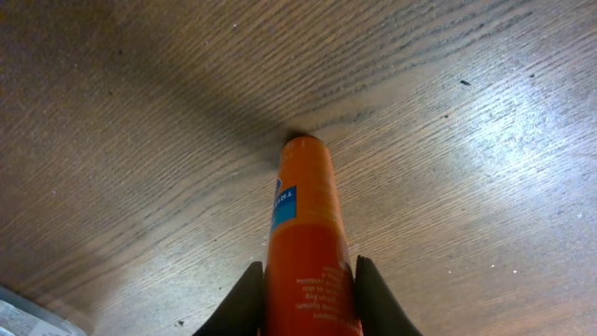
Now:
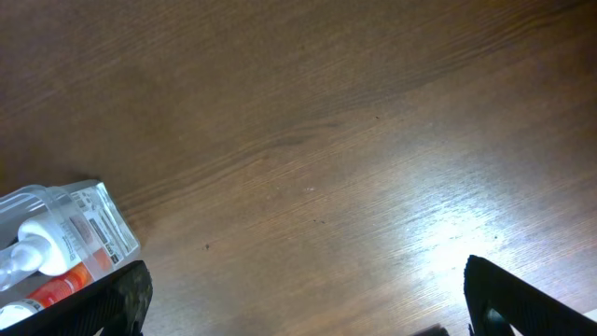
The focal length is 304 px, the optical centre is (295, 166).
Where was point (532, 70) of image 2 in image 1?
out of view
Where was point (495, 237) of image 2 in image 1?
out of view
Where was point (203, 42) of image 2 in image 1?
out of view
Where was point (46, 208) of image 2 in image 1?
out of view
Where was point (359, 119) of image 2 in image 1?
[417, 94]
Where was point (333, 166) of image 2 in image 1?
[364, 197]
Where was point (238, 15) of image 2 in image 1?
out of view
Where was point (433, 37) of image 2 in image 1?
out of view
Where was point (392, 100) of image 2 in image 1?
[508, 29]
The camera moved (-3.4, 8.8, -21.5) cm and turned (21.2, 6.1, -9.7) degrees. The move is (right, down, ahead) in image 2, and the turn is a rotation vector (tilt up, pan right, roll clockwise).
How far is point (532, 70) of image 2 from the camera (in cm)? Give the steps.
Match in image 1: out of view, so can't triangulate
Depth by eye ~ 36.0 cm
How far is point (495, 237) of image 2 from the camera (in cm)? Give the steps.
Match in image 1: out of view, so can't triangulate
Depth by eye ~ 39.7 cm
